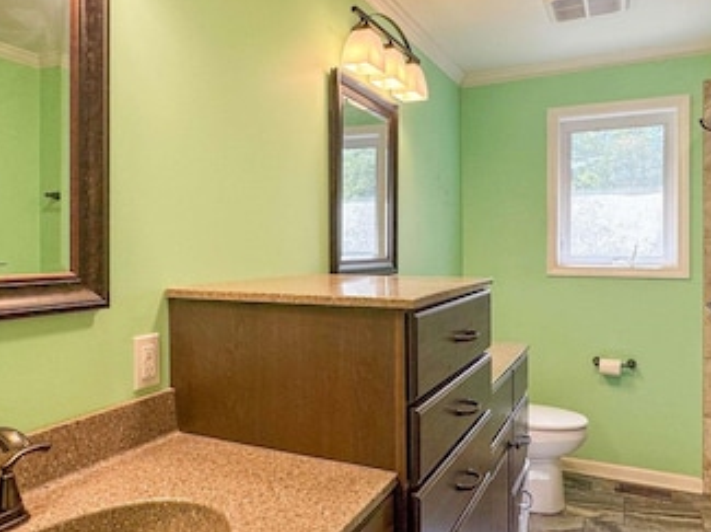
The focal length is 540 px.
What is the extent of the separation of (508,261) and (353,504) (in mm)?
2666

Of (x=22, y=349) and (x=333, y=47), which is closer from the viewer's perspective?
(x=22, y=349)

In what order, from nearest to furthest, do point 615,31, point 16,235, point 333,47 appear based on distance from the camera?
1. point 16,235
2. point 333,47
3. point 615,31

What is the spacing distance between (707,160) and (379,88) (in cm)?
189

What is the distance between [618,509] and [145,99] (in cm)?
291

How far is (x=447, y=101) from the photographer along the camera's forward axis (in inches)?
126

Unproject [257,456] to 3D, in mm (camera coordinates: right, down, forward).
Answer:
(-204, 393, 1132)

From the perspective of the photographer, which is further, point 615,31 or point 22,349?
point 615,31

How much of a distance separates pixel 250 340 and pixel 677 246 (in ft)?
8.83

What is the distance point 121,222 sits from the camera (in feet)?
3.81

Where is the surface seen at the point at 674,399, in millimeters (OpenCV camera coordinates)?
(1740, 724, 2997)

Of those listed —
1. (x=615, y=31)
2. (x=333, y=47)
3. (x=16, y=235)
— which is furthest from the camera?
(x=615, y=31)

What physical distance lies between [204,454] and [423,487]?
46cm

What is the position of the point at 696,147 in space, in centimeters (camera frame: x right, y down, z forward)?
(183, -64, 293)

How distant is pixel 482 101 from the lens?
3.41 metres

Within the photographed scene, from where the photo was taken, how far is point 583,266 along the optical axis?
3208 mm

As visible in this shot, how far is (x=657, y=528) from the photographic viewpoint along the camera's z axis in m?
2.60

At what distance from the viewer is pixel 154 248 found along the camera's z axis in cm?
124

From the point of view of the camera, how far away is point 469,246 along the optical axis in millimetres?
3477

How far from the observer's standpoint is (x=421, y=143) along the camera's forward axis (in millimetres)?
2775

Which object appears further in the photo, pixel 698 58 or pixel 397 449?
pixel 698 58

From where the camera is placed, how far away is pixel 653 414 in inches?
120

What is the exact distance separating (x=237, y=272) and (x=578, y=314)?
237 centimetres
